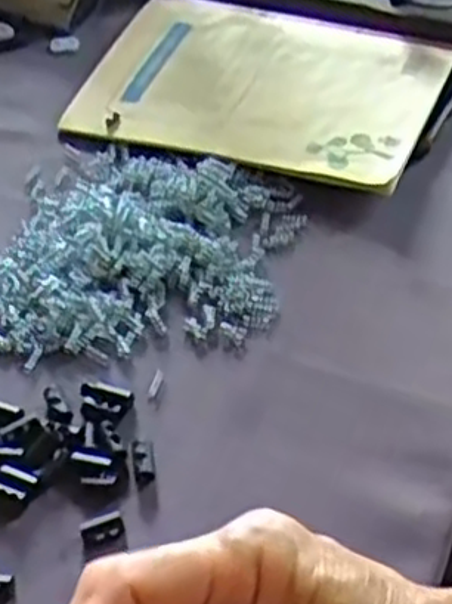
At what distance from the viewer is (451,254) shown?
47.1cm

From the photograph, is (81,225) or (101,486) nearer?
(101,486)

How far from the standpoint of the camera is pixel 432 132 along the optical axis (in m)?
0.534

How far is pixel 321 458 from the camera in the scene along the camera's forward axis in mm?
397

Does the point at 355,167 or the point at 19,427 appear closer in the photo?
the point at 19,427

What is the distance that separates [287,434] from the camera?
406 millimetres

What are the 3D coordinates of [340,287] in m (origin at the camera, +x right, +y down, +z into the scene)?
(0.058, -0.007, 0.467)

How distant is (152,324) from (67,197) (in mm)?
110

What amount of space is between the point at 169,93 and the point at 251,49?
0.063 meters

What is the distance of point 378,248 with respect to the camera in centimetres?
48.4

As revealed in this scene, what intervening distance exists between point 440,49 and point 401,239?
16.0 cm

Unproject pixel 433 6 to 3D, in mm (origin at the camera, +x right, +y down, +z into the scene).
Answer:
(132, -186, 599)

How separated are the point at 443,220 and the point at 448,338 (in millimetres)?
78

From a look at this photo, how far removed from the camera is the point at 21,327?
457 millimetres

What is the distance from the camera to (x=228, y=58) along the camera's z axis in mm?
589

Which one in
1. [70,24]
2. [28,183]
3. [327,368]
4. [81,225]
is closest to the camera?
[327,368]

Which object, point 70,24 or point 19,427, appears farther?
point 70,24

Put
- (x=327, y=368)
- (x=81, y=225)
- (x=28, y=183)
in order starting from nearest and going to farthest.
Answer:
1. (x=327, y=368)
2. (x=81, y=225)
3. (x=28, y=183)

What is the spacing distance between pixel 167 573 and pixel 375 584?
0.055 m

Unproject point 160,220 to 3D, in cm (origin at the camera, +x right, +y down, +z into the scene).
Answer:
(-3.5, -4.3, 49.6)

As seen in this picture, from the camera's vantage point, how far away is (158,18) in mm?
635

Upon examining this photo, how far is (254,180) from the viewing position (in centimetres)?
52.0

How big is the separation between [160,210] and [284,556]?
29.6 centimetres
